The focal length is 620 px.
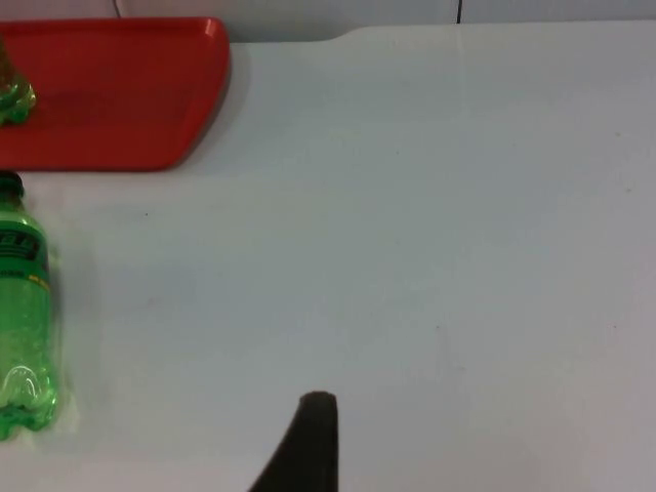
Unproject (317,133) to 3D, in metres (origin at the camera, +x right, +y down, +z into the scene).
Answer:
(-0.009, -0.127, 0.610)

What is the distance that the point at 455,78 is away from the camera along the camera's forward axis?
2.138 feet

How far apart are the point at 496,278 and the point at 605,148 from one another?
0.616 feet

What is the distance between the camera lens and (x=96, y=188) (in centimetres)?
58.1

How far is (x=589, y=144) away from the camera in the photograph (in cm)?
57.4

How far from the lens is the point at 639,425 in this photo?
0.40 meters

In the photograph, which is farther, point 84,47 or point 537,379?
point 84,47

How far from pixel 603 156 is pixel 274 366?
351 mm

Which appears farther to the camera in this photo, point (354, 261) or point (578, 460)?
point (354, 261)

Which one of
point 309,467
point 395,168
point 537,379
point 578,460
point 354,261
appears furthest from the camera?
point 395,168

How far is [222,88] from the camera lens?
0.67 meters

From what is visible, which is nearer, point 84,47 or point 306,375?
point 306,375

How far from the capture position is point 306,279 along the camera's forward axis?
496 mm

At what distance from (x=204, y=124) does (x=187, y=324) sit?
0.22 metres

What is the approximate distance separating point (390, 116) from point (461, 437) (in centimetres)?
33.7

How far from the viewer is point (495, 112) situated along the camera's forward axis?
61.3 cm

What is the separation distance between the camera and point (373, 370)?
0.44m

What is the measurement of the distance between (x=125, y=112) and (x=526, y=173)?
40.0 cm

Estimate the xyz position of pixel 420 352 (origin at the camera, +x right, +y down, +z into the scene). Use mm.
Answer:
(67, 63, 448)

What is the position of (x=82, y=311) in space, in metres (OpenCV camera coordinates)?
(-0.190, 0.037, 0.491)

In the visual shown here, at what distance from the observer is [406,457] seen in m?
0.40

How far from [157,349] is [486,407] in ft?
0.78

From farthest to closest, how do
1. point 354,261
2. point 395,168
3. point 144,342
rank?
1. point 395,168
2. point 354,261
3. point 144,342
